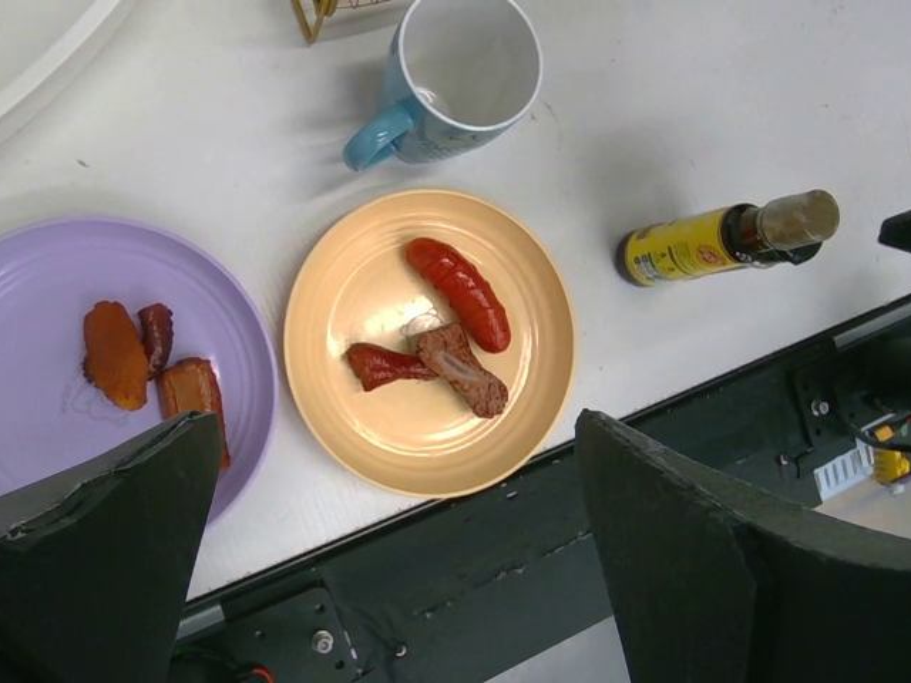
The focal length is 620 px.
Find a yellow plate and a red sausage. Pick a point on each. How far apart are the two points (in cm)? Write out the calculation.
Yellow plate: pixel (403, 434), depth ≈ 40.9 cm
Red sausage: pixel (444, 269), depth ≈ 40.0 cm
Difference across the image ≈ 11.1 cm
Depth difference = 40.9 − 40.0 = 0.9 cm
Distance = √(difference across the image² + depth difference²) = √(11.1² + 0.9²) = 11.1 cm
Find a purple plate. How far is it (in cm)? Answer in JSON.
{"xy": [4, 419], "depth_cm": 34.7}
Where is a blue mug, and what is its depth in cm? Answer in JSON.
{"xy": [466, 63], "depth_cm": 37.9}
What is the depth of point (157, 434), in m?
0.122
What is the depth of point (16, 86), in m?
0.285
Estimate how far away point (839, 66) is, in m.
0.534
